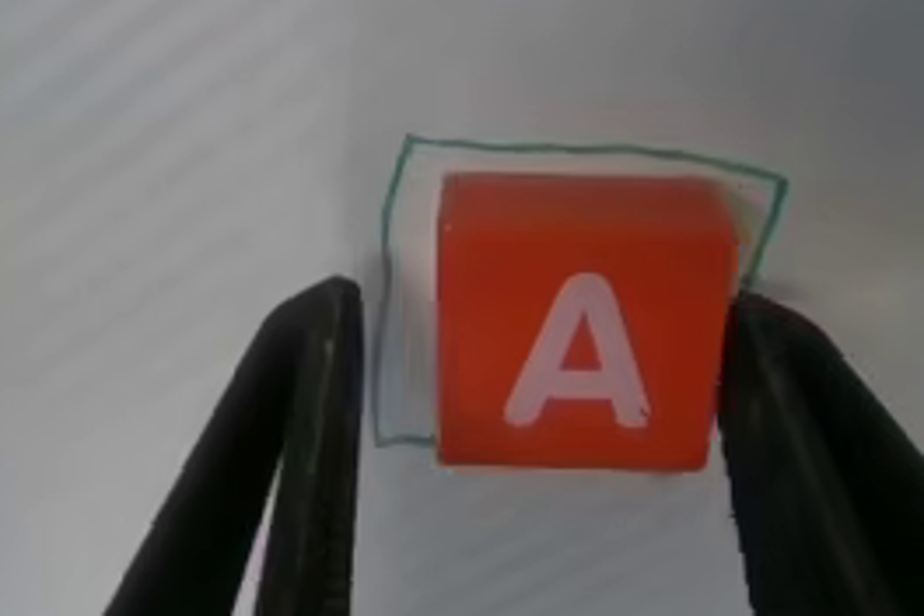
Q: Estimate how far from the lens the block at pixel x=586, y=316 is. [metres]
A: About 0.113 m.
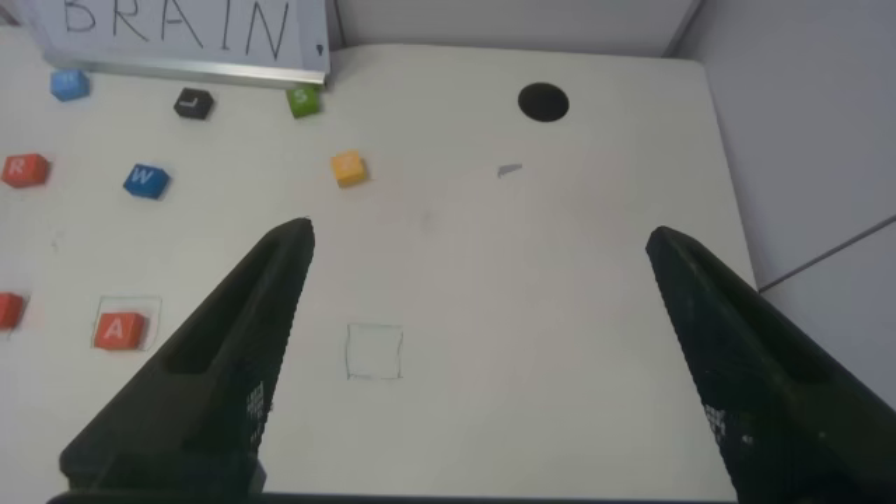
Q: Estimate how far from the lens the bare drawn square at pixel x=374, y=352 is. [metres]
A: About 0.404 m.
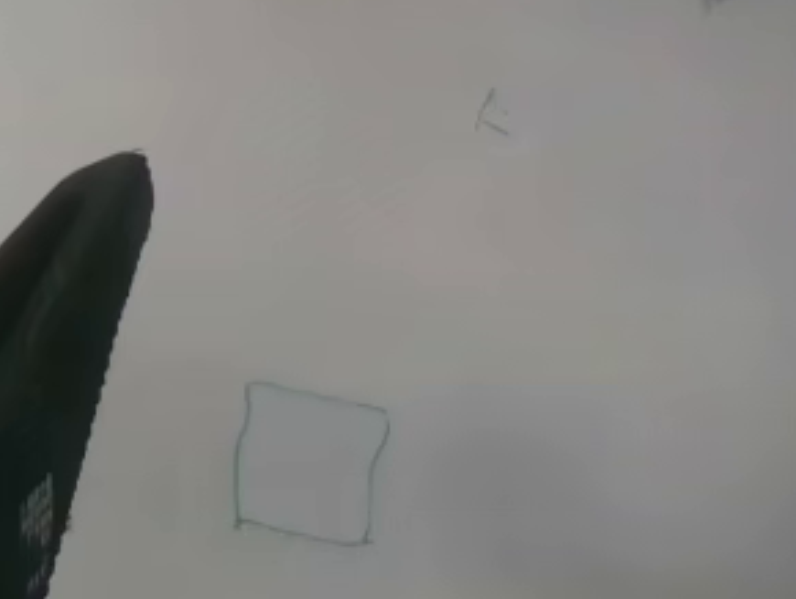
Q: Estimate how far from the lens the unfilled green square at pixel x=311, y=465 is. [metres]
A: About 0.305 m.
